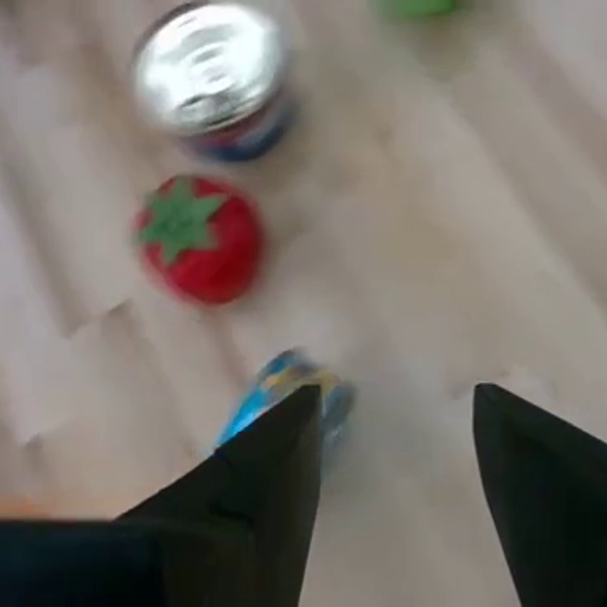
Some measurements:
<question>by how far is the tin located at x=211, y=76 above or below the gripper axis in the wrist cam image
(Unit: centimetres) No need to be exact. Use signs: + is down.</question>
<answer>-7</answer>
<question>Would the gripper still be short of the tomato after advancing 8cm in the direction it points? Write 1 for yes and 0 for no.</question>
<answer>1</answer>
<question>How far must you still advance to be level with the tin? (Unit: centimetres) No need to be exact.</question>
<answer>22</answer>
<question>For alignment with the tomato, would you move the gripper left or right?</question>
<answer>left</answer>
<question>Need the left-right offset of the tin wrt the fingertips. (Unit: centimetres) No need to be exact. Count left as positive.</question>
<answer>9</answer>
